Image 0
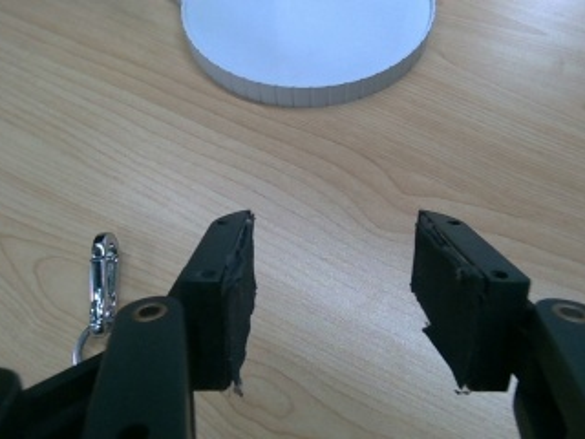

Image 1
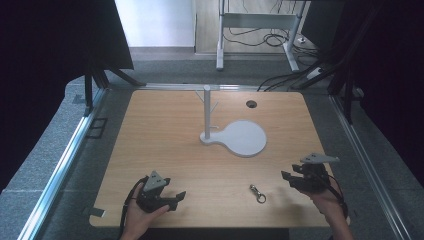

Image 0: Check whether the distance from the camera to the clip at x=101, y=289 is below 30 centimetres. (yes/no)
yes
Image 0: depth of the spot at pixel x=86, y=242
approximately 20.4 centimetres
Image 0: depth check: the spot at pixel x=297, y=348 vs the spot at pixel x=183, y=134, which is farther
the spot at pixel x=183, y=134
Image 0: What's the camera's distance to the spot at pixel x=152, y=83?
approximately 25.3 centimetres
